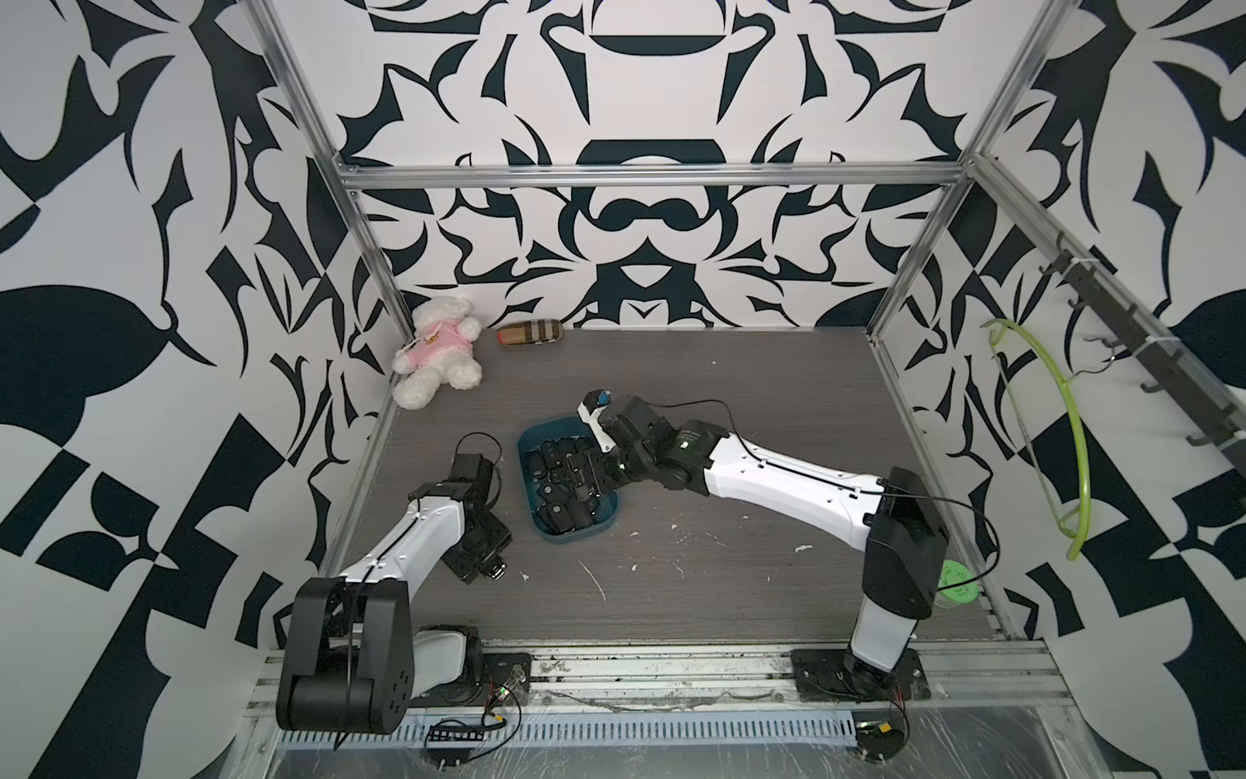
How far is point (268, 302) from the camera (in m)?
0.780
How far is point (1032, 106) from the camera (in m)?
0.804
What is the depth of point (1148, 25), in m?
0.624
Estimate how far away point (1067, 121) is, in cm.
74.5
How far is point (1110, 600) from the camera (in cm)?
68.1
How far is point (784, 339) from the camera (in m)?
1.236
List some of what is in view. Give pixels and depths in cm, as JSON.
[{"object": "teal plastic storage box", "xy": [535, 432], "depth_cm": 96.7}, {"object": "black car key box front", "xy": [551, 517], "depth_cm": 89.1}, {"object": "black car key", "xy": [582, 511], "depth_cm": 90.7}, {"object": "black car key", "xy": [537, 465], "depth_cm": 96.2}, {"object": "black car key right side", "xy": [598, 483], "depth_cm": 69.9}, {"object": "black car key", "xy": [568, 478], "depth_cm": 70.8}]
